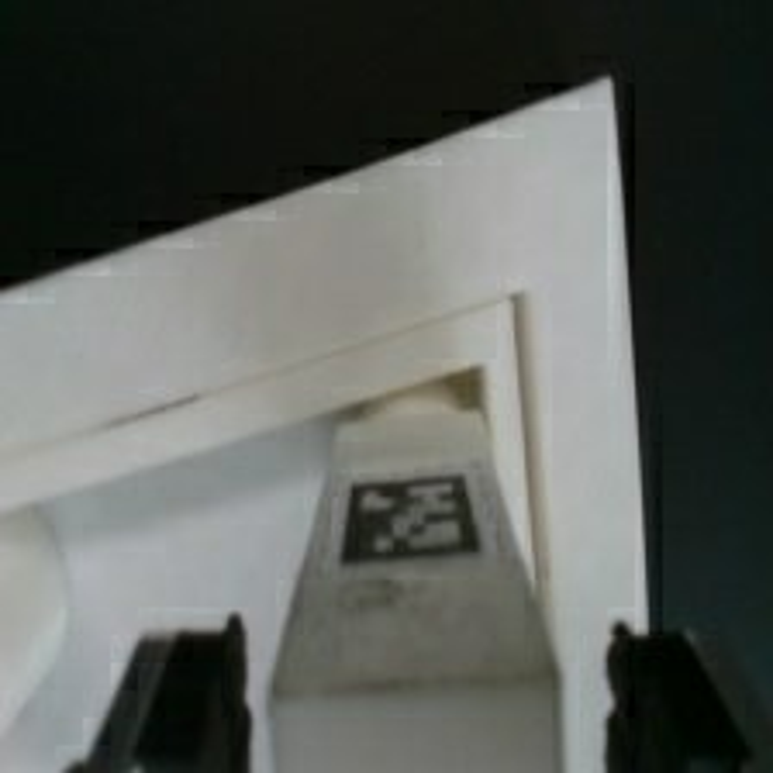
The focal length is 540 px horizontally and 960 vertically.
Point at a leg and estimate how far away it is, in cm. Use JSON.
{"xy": [422, 536], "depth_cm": 7.3}
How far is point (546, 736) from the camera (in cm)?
6.1
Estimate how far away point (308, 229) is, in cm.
11.3
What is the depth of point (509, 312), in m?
0.11
